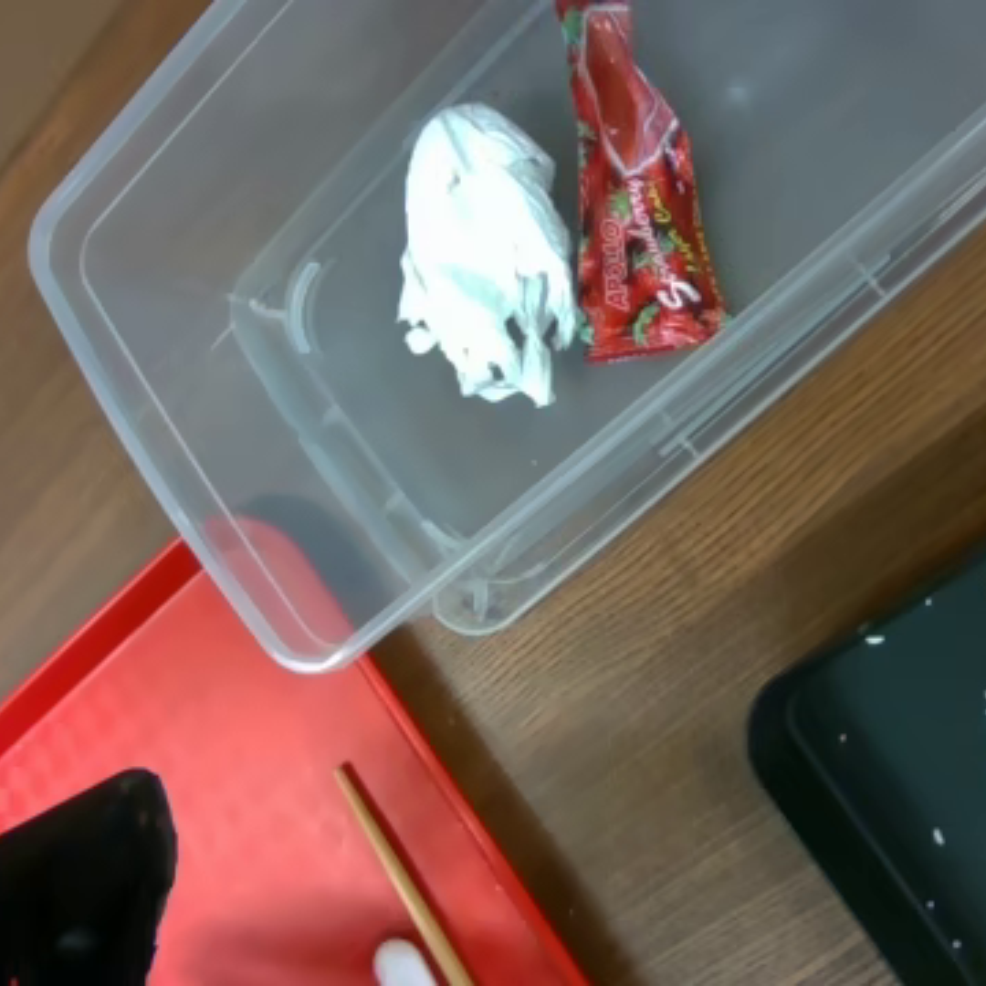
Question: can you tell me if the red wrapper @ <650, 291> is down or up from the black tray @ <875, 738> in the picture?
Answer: up

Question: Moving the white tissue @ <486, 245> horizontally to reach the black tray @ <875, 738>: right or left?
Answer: right

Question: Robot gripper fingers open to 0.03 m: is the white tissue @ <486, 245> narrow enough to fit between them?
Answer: no

